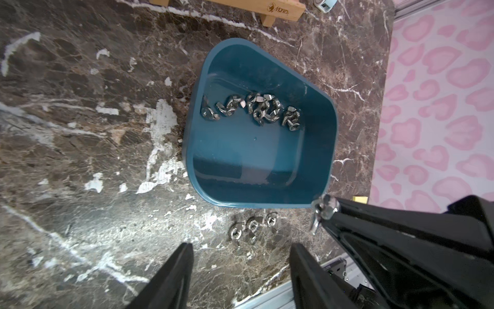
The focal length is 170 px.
Query: how far to strafe and how far to raise or lower to aim at the wing nut at (323, 210)
Tell me briefly.
Result: Shift it 2.2 inches to the right and 0.0 inches up.
Query: What's the approach-axis offset to the storage box at (240, 163) from the fingertips? Tell me briefly.
Result: Something like 6.5 inches.
